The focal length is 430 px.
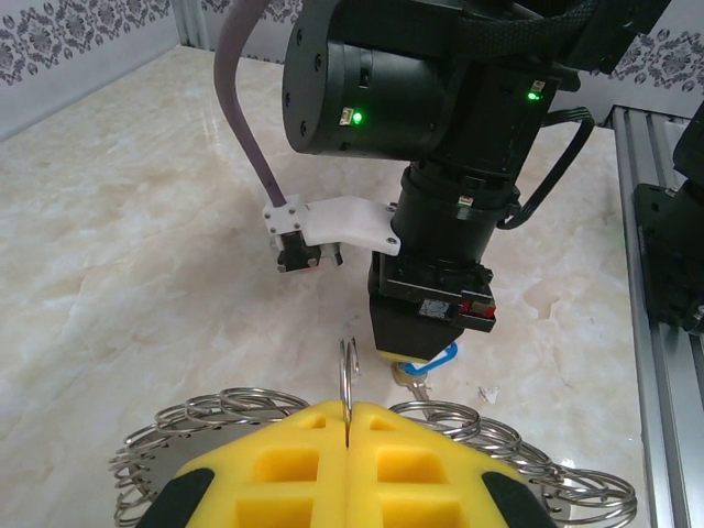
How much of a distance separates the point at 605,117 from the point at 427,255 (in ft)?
1.89

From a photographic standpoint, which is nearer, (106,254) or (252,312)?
(252,312)

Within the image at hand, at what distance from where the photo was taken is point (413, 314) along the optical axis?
25.0 centimetres

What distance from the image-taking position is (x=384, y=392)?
0.31 m

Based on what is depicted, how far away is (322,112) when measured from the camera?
15.9 cm

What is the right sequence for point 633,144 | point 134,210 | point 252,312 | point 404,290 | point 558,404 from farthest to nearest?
point 633,144 → point 134,210 → point 252,312 → point 558,404 → point 404,290

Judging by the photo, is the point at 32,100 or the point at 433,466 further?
the point at 32,100

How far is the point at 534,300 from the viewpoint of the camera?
369 millimetres

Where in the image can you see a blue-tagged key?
(442,356)

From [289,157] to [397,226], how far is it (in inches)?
12.08

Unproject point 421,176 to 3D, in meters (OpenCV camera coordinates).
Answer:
(0.039, -0.046, 0.217)

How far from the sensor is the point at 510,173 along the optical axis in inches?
8.15

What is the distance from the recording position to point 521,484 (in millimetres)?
62

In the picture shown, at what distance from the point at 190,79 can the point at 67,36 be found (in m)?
0.17

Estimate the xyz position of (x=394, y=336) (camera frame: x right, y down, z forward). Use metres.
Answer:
(0.030, 0.041, 0.262)

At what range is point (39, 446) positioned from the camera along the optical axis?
0.27 meters

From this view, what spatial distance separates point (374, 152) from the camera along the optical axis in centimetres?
18.1

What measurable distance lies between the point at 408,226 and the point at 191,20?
759 mm
